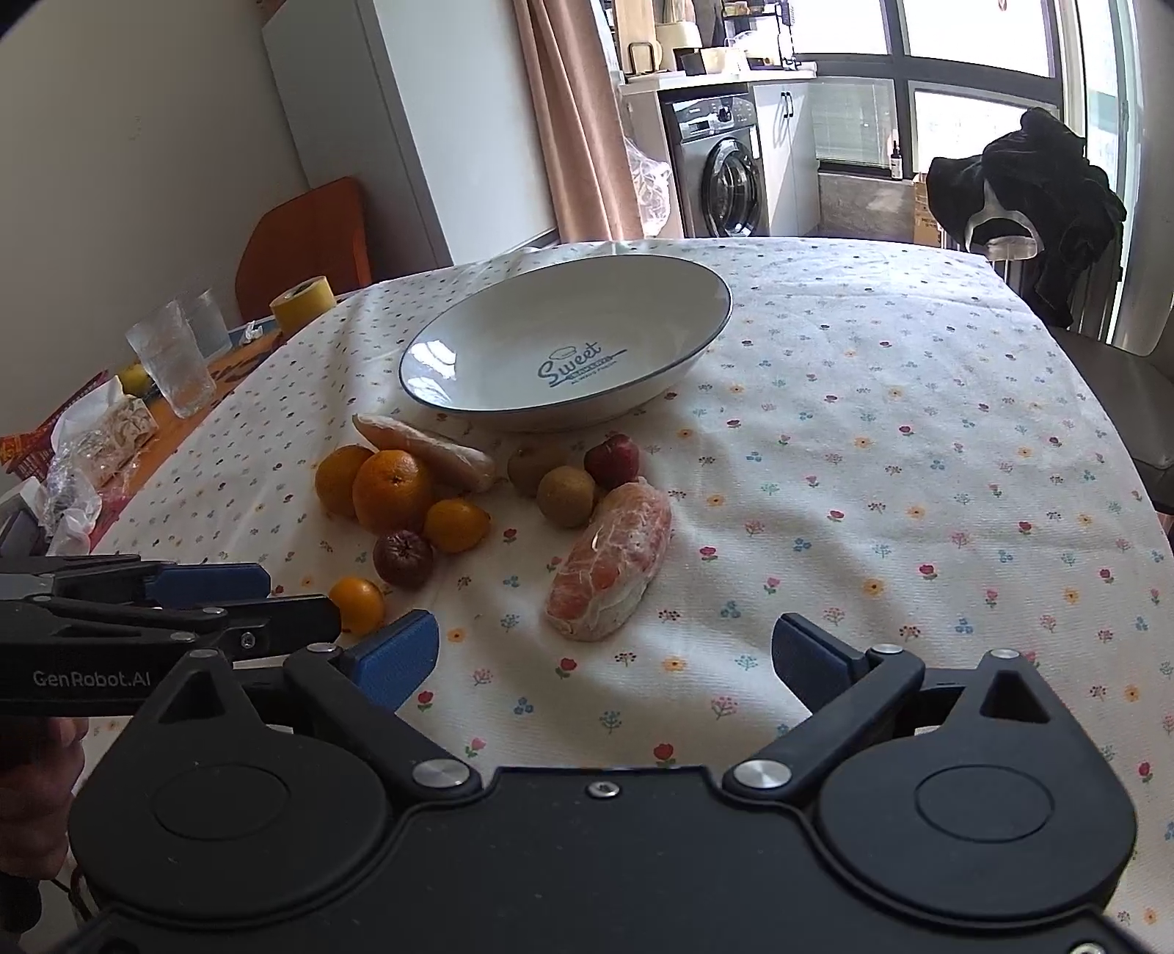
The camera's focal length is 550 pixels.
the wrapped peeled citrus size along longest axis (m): 0.068
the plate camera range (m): 0.344
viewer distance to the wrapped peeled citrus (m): 0.194
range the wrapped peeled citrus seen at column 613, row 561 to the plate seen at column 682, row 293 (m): 0.221
